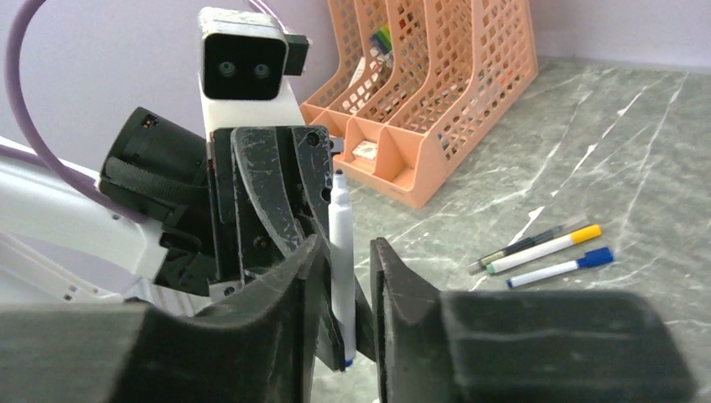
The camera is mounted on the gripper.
Prompt: Suppose the planner mirrors the frame horizontally. Which side, left or right, holds the yellow-orange cap seen at <591, 231>?
Response: left

Prompt: Which way, right or left, should the yellow-orange cap seen at <591, 231> be pushed, as seen from the camera, to bring it to the middle of the picture?
Response: left

